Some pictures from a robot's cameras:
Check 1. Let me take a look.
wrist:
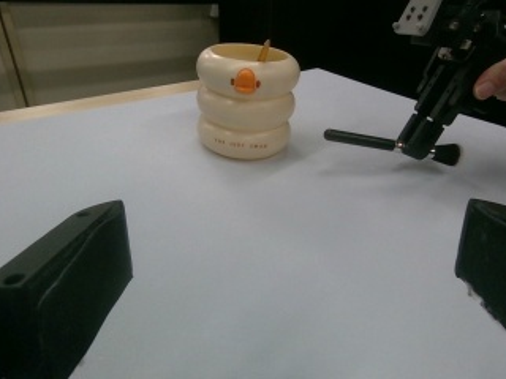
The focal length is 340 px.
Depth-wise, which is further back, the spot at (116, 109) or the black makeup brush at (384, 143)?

the spot at (116, 109)

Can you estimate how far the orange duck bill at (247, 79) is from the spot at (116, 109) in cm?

22.2 centimetres

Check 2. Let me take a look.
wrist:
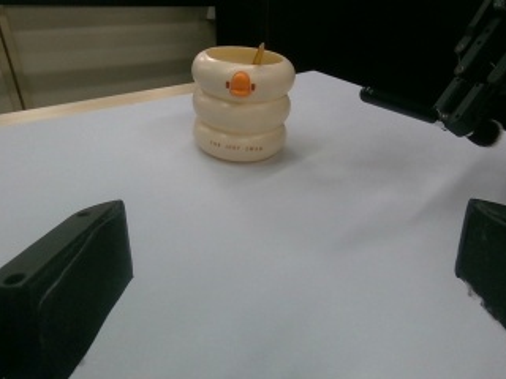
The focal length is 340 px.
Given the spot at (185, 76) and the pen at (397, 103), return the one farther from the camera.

the spot at (185, 76)

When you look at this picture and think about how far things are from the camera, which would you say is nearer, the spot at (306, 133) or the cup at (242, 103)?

the cup at (242, 103)

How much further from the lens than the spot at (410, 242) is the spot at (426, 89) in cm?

71.4 centimetres

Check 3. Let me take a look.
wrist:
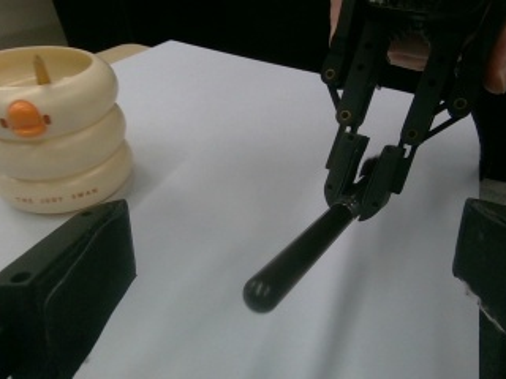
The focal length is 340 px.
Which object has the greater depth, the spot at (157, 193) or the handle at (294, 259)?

the spot at (157, 193)

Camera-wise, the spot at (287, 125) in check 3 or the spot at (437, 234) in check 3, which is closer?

the spot at (437, 234) in check 3

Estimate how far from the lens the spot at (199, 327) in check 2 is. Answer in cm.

19.5 centimetres

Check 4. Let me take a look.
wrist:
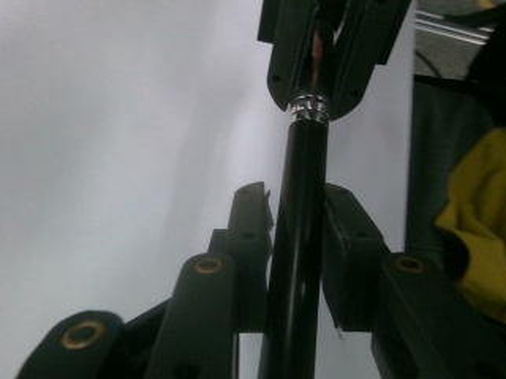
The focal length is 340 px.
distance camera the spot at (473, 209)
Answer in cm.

25.6 centimetres

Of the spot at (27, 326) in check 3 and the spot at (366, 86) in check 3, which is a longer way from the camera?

the spot at (366, 86) in check 3

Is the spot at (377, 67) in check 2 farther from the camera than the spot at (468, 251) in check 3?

yes

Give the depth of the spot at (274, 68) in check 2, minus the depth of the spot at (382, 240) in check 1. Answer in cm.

5.2 centimetres

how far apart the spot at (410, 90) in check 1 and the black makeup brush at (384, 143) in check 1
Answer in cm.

81.6 centimetres

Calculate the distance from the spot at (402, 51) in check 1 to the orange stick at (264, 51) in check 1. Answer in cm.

89.9 centimetres

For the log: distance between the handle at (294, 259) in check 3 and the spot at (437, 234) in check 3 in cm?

19.7 centimetres

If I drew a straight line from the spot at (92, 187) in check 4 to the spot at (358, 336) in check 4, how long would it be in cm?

13.2 centimetres

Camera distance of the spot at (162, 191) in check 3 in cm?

29.1 centimetres

